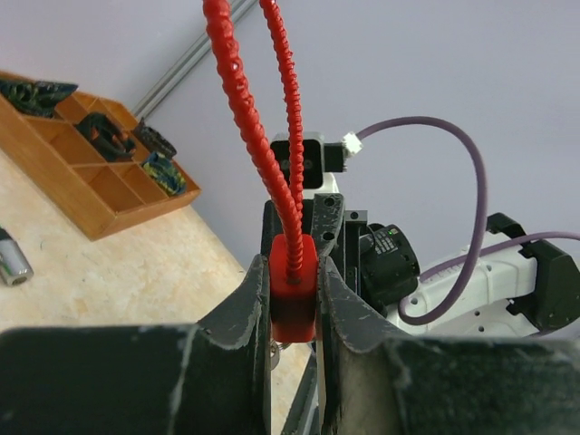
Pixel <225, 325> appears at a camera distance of 7.7 cm.
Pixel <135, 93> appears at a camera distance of 82.4 cm.
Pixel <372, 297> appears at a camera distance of 31.4 cm.
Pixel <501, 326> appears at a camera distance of 40.7 cm.
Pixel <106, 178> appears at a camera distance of 52.3 cm.
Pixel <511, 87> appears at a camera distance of 72.2 cm.
